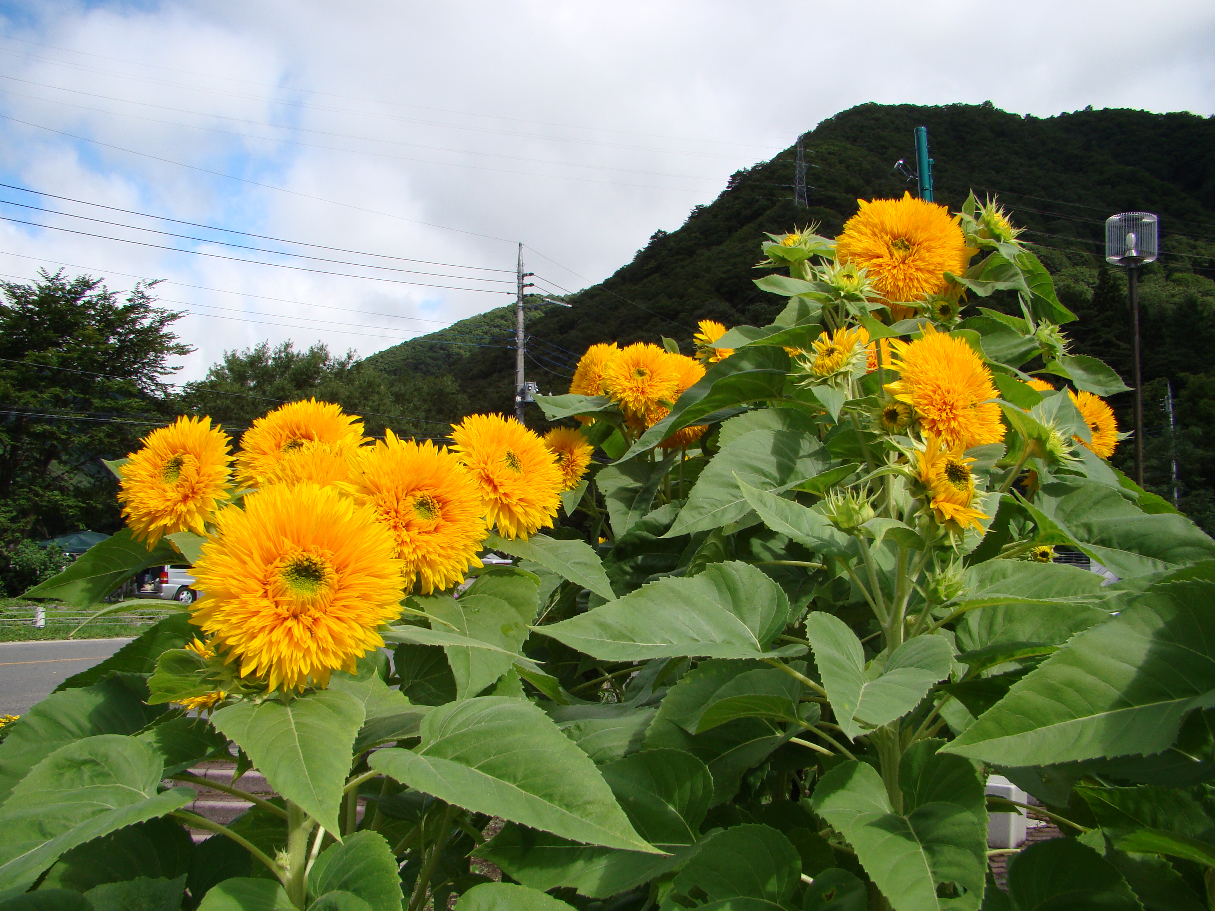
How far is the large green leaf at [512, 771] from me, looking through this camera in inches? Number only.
23
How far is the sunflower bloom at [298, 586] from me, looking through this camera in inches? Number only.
24
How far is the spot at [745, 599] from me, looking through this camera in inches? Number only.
26
